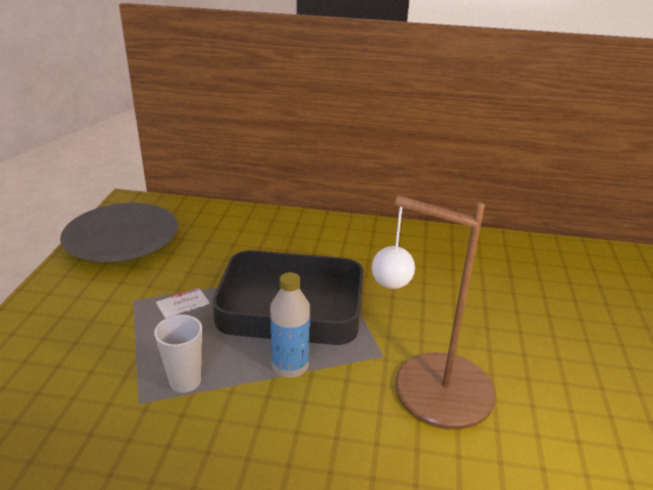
> i need the depth for the card at <182, 303>
Roughly is fine.
Approximately 44 inches.
> For this image, determine the depth of the plate at <118, 232>. Roughly is fine.
I'd say 52 inches.
> What's the z-distance of the spot at pixel <324, 408> from the camera? Roughly is fine.
36 inches.
> Report the depth value at the cup at <181, 355>. Roughly is fine.
35 inches from the camera.
> How far does the ball at <393, 267> lie from the point of view of this shot? Roughly is fine.
Estimated at 32 inches.
> Which is closest to the camera between the spot at pixel <626, 342> and the spot at pixel <275, 307>?
The spot at pixel <275, 307>, it seems.
> Is the spot at pixel <150, 249> nearer to the point the photo was taken from than the spot at pixel <163, 390>? Yes or no?
No.
